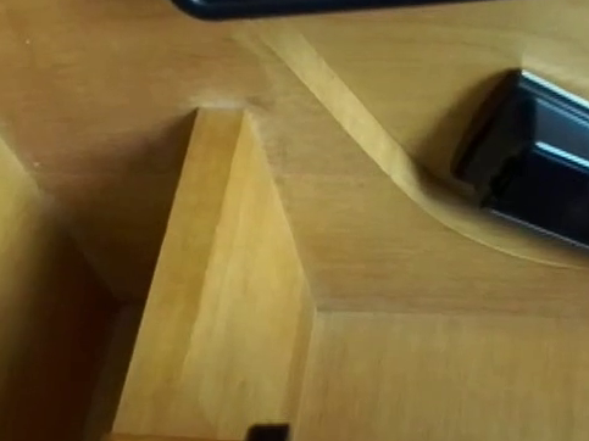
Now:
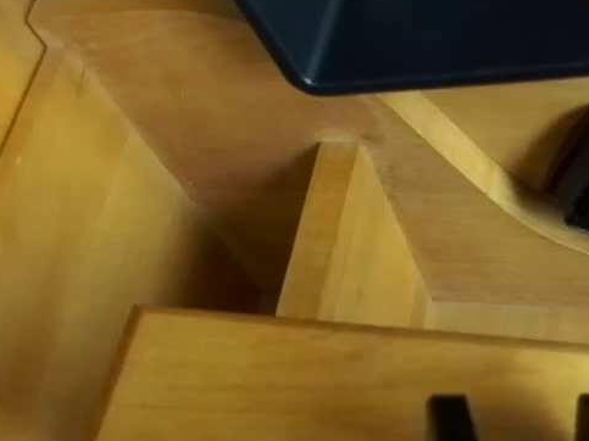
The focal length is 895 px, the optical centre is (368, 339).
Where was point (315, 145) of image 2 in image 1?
[191, 112]
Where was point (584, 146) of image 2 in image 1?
[502, 117]
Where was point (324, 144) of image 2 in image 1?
[203, 111]
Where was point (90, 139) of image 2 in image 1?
out of view
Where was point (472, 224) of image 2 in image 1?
[370, 215]
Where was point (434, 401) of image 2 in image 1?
moved
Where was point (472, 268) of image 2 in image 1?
[366, 270]
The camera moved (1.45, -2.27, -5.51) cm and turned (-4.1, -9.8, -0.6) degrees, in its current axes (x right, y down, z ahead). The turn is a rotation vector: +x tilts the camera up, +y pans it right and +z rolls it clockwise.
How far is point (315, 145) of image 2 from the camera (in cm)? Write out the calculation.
Match in image 1: (191, 112)
Lens distortion: small
Corrected for the turn = (191, 112) rotated by (4.1, 9.8, 0.6) degrees = (347, 46)
Shift in y = 46 - 145 = -99 px
Pixels from centre = 46 - 339 = -293 px
Depth = (focal length * move down - pixels from centre * move ahead) / shift = (895 * (-2.27) - (-293) * (-5.51)) / (-99) = (-2031.65 - 1614.43) / (-99) = -3646.08 / (-99) = 36.8 cm
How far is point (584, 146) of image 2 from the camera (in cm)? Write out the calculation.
Match in image 1: (502, 117)
Lens distortion: small
Corrected for the turn = (502, 117) rotated by (4.1, 9.8, 0.6) degrees = (672, 39)
Shift in y = 39 - 146 = -107 px
Pixels from centre = 39 - 339 = -300 px
Depth = (focal length * move down - pixels from centre * move ahead) / shift = (895 * (-2.27) - (-300) * (-5.51)) / (-107) = (-2031.65 - 1653) / (-107) = -3684.65 / (-107) = 34.4 cm
